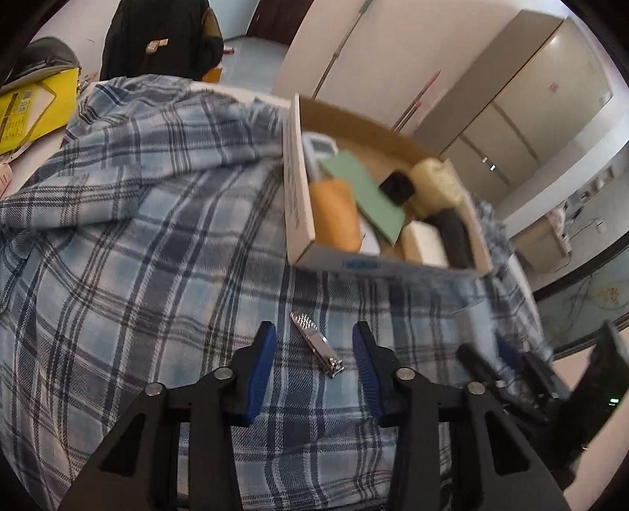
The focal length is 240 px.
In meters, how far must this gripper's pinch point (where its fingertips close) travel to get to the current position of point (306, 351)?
0.027

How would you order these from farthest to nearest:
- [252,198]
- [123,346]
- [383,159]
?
[383,159] > [252,198] > [123,346]

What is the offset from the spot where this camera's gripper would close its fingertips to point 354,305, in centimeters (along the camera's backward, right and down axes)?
(-4.4, 3.0, -0.5)

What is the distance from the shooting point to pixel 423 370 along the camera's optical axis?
6.97 inches

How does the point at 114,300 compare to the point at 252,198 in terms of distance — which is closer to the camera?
the point at 114,300

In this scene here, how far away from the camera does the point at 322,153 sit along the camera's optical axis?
8.32 inches

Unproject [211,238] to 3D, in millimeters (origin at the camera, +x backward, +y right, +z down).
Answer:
(-152, -69, -18)

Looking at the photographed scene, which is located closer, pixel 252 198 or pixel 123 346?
pixel 123 346

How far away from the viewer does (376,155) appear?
28.1 centimetres

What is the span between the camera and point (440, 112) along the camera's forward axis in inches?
41.67

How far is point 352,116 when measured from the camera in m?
0.236

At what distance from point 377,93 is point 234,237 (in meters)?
1.490

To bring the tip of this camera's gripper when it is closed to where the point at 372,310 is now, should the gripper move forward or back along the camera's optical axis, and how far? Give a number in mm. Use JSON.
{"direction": "forward", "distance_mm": 49}

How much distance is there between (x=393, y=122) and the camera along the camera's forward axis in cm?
129.9

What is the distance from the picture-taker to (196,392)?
6.5 centimetres

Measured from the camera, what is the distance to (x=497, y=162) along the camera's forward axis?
2.924 ft

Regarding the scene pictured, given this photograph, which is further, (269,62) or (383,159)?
(269,62)

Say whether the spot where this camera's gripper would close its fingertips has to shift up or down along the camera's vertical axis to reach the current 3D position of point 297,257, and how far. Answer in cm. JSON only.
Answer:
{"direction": "up", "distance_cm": 4.0}

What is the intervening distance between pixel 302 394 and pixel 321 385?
0.014 m

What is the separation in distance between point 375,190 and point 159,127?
0.213 m

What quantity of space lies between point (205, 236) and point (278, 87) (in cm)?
152.3

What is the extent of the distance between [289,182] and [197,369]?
144 millimetres

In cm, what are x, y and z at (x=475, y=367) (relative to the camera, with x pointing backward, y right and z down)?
(-14.3, 12.4, 7.8)

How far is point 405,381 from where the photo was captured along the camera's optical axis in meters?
0.072

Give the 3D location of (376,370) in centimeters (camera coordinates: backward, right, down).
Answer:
(-8.2, 2.3, 3.9)

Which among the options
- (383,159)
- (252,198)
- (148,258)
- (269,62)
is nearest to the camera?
(148,258)

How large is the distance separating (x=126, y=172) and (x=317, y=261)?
6.30 inches
